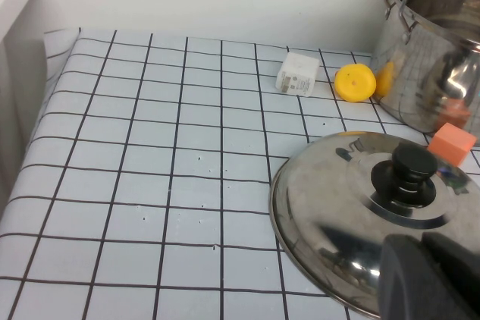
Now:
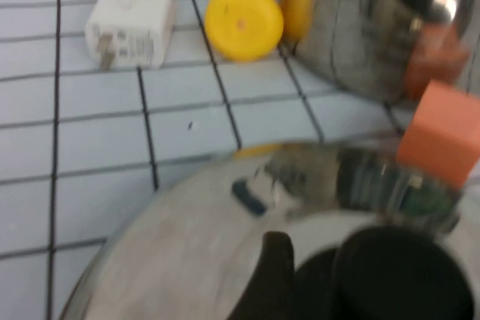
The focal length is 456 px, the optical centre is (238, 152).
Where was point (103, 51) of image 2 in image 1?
[283, 85]
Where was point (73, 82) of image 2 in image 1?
[268, 96]
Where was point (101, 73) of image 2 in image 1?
[280, 94]
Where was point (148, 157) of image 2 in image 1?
[304, 132]
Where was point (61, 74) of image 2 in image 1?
[262, 92]
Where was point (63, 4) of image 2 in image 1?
[258, 60]
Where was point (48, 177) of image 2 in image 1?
[262, 131]
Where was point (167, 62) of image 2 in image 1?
[312, 95]
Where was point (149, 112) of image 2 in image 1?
[304, 115]
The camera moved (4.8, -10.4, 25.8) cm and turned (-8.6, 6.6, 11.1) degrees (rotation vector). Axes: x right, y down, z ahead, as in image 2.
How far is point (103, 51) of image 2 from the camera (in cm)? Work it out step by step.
In image 1: (283, 85)
Lens distortion: small
Corrected for the turn = (283, 85) rotated by (8.6, -6.6, -11.1) degrees = (210, 11)
Shift in x = 210 - 103 = 107 px
Pixels from centre = 210 - 238 = -28 px
Depth = (focal length · move right - pixels from centre · move ahead) / shift = (456 · 4.8 - (-28) · 25.8) / 107 = (2188.8 - (-722.4)) / 107 = 2911.2 / 107 = 27.2 cm
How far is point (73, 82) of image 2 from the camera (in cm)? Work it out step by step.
In image 1: (268, 96)
Lens distortion: small
Corrected for the turn = (268, 96) rotated by (8.6, -6.6, -11.1) degrees = (197, 25)
Shift in x = 197 - 73 = 124 px
Pixels from centre = 197 - 238 = -41 px
Depth = (focal length · move right - pixels from centre · move ahead) / shift = (456 · 4.8 - (-41) · 25.8) / 124 = (2188.8 - (-1057.8)) / 124 = 3246.6 / 124 = 26.2 cm
